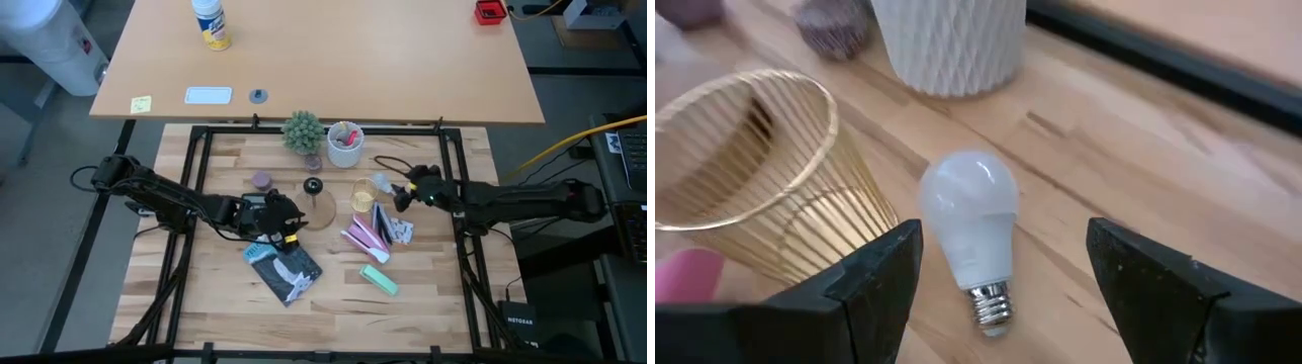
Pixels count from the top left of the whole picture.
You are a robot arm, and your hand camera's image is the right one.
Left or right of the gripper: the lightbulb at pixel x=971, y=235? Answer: Left, no doubt.
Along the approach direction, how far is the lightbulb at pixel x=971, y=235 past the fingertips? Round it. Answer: Approximately 5cm.
